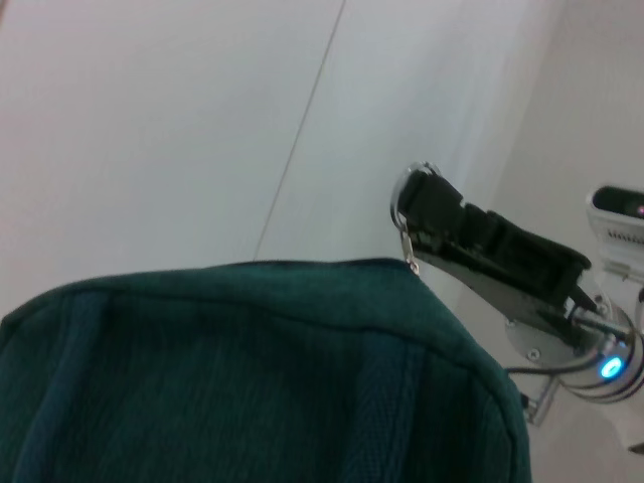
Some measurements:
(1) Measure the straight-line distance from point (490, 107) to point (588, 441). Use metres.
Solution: About 0.7 metres
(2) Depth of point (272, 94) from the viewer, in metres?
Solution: About 0.6 metres
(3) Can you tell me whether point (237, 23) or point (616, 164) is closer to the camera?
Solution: Point (237, 23)
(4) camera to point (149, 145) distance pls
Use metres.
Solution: About 0.5 metres
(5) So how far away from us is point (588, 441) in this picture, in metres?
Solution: About 1.3 metres
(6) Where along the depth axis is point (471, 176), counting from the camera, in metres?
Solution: About 1.3 metres
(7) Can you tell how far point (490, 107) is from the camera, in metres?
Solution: About 1.2 metres
